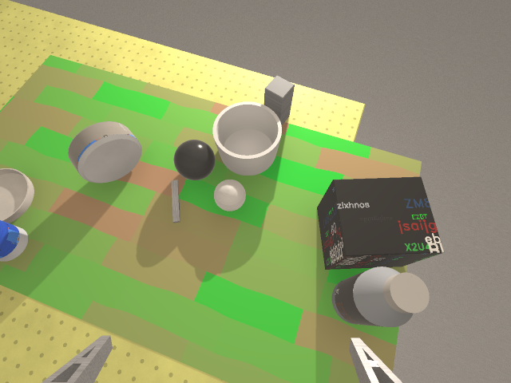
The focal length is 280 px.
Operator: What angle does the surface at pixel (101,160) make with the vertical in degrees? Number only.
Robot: 0
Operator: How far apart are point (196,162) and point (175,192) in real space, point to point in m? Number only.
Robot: 0.063
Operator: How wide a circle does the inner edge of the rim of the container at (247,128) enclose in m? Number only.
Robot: 0.084
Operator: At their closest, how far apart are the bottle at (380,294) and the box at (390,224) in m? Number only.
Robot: 0.012
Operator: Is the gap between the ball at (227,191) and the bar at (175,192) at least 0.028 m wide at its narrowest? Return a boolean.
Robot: true
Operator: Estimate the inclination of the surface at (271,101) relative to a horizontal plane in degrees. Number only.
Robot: 90
